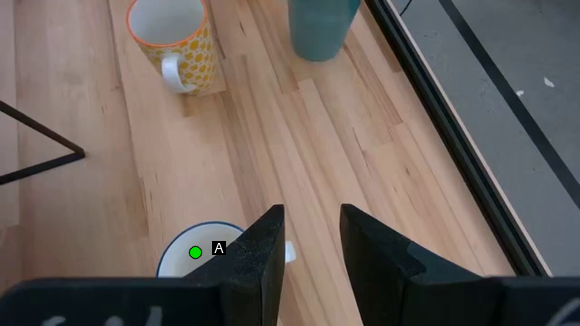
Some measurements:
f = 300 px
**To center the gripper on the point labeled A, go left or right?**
left

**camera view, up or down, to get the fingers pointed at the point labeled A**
down

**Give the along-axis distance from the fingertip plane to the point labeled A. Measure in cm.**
9.8

